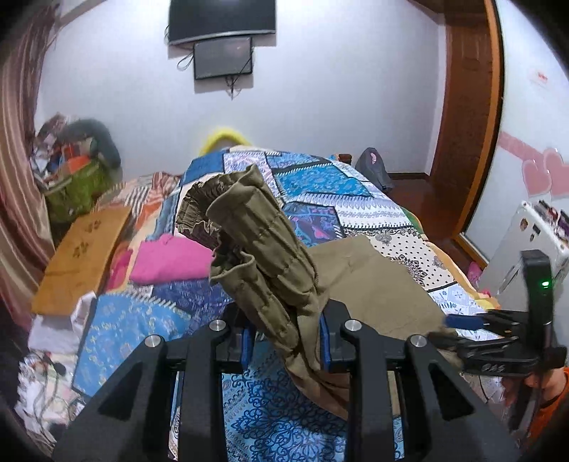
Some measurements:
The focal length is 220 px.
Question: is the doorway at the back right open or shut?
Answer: open

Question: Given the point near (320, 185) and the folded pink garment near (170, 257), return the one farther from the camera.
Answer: The point near (320, 185).

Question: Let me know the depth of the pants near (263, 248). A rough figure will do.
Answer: 9 cm.

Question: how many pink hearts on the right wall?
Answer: two

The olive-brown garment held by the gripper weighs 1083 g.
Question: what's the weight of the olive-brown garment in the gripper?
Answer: 1083 g

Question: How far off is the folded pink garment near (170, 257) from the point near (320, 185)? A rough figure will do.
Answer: 45 cm.

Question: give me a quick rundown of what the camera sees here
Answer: A bedroom with a bed covered in blue and white patterned fabric, and an olive-brown garment being held up over it by a black gripper. A pink cloth and a tan board are on the left, and there's a doorway at the back right. Another black device is at the right edge with part of a hand near it.

